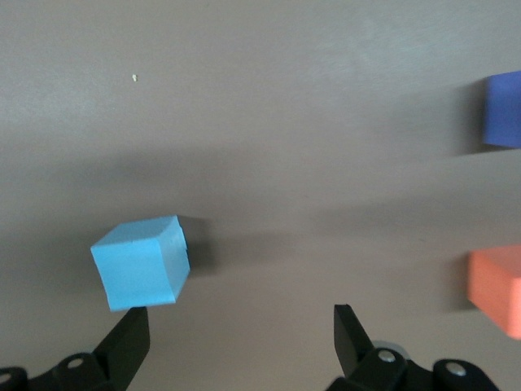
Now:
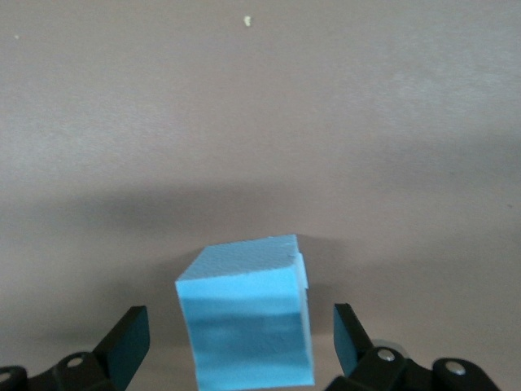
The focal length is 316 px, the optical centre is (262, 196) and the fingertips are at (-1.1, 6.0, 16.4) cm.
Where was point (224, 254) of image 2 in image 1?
[126, 229]
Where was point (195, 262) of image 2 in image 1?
[107, 235]
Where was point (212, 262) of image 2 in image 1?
[117, 235]
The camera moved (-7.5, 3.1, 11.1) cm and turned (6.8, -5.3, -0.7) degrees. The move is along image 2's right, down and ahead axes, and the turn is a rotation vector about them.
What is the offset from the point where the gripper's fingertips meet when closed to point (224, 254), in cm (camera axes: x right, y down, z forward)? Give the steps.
Same point in image 1: (126, 229)
Lens distortion: small
Corrected for the turn = (126, 229) rotated by (-6.8, 5.3, 0.7) degrees = (157, 264)
Parallax in x = 157 - 224 = -67 px
Pixels from centre = 157 - 262 = -105 px
Depth = (focal length · move right - pixels from centre · move ahead) / parallax = (316 · (-7.5) - (-105) · 11.1) / (-67) = (-2370 - (-1165.5)) / (-67) = -1204.5 / (-67) = 18.0 cm
Right of the camera = (x - centre x) · depth / focal length = (224 - 262) · 18.0 / 316 = -2.2 cm
Down from the camera = (y - centre y) · depth / focal length = (254 - 196) · 18.0 / 316 = 3.3 cm
From the fingertips = (right, down, depth) - fingertips = (-2.2, 3.3, 18.0) - (-1.1, 6.0, 16.4) = (-1.1, -2.7, 1.6) cm
If I closed now, would that point be between the fingertips? no
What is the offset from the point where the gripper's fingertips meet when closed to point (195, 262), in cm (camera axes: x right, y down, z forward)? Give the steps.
Same point in image 1: (107, 235)
Lens distortion: small
Corrected for the turn = (107, 235) rotated by (-6.8, 5.3, 0.7) degrees = (138, 270)
Parallax in x = 138 - 195 = -57 px
Pixels from centre = 138 - 262 = -124 px
Depth = (focal length · move right - pixels from centre · move ahead) / parallax = (316 · (-7.5) - (-124) · 11.1) / (-57) = (-2370 - (-1376.4)) / (-57) = -993.6 / (-57) = 17.4 cm
Right of the camera = (x - centre x) · depth / focal length = (195 - 262) · 17.4 / 316 = -3.7 cm
Down from the camera = (y - centre y) · depth / focal length = (262 - 196) · 17.4 / 316 = 3.6 cm
From the fingertips = (right, down, depth) - fingertips = (-3.7, 3.6, 17.4) - (-1.1, 6.0, 16.4) = (-2.6, -2.4, 1.0) cm
If I closed now, would that point be between the fingertips? no
